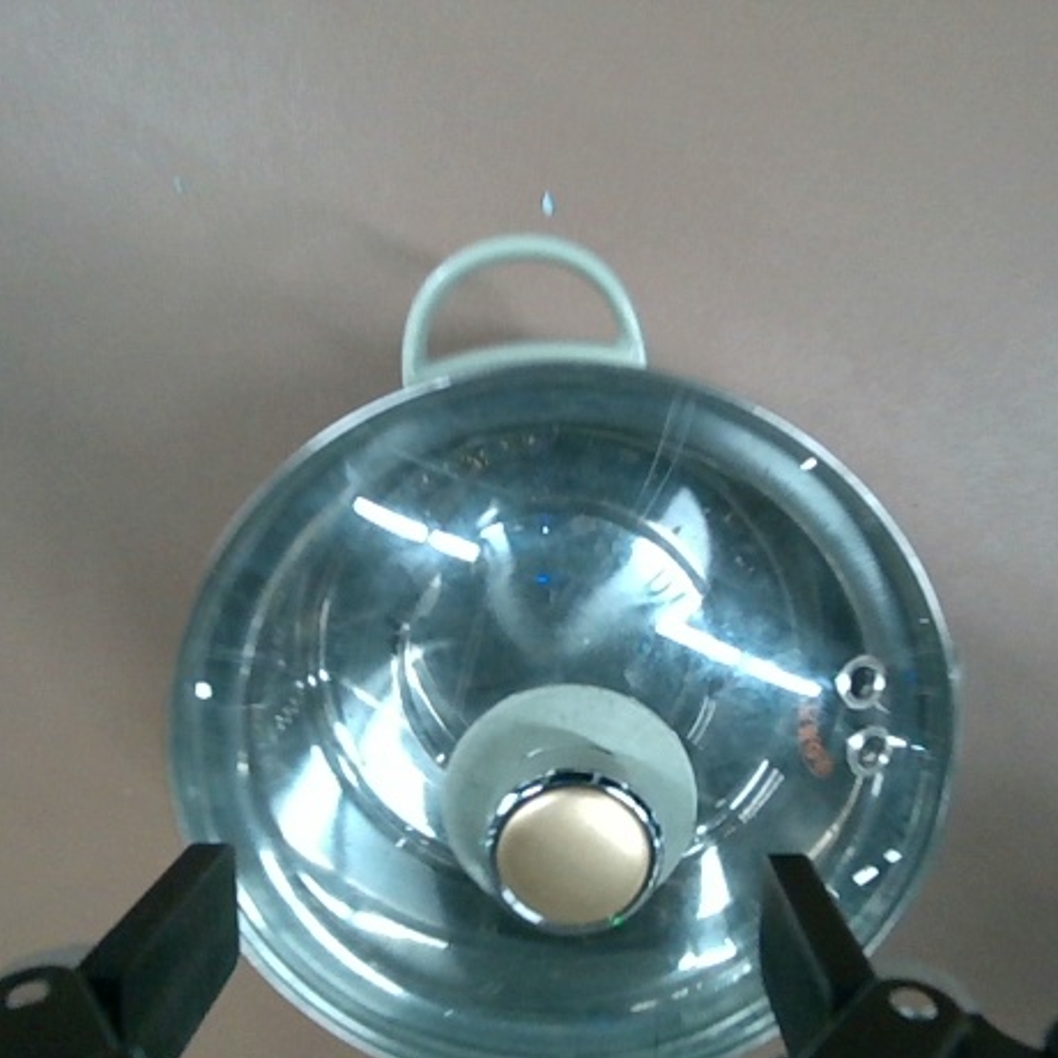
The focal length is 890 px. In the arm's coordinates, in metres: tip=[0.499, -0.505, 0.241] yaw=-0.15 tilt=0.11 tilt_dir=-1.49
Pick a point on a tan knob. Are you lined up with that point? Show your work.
Tan knob: pixel (576, 852)
Where the gripper would land: (509, 760)
Offset right in the picture ≈ 0.016 m
Offset up in the picture ≈ -0.019 m
Picture right, in the arm's axes = (cos(yaw), sin(yaw)) = (cos(-0.15), sin(-0.15)) = (0.989, -0.149)
Picture up, in the arm's axes = (-sin(yaw), cos(yaw)) = (0.149, 0.989)
Move = offset right * picture right + offset up * picture up = 0.016 * (0.989, -0.149) + (-0.019) * (0.149, 0.989) = (0.013, -0.021) m
Target = tip + move = (0.499, -0.505) + (0.013, -0.021) = (0.512, -0.526) m
Length of the move = sqrt(0.013^2 + (-0.021)^2) = 0.025 m
Lined up (within 0.02 m)? 0.025 >= 0.02, so no
